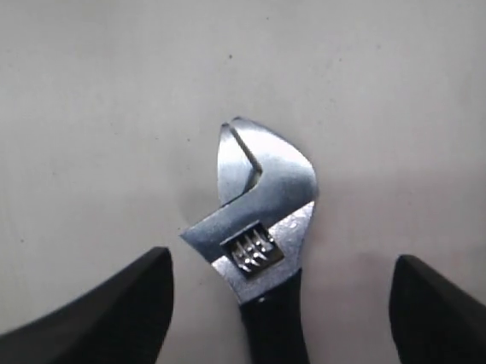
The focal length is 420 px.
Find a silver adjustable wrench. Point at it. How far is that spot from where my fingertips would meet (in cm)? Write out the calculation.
Where the fingertips would meet: pixel (277, 295), depth ≈ 12.0 cm
Silver adjustable wrench: pixel (251, 239), depth ≈ 14.1 cm
Ahead = object depth - fingertip depth = 14.1 - 12.0 = 2.1 cm
Right of the fingertips ≈ -0.9 cm
Down from the fingertips ≈ -1.3 cm
Distance = sqrt(ahead^2 + right^2 + down^2) = sqrt(2.1^2 + (-0.9)^2 + (-1.3)^2) = 2.6 cm
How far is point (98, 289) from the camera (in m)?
0.090
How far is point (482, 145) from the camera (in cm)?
14.9
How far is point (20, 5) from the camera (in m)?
0.155
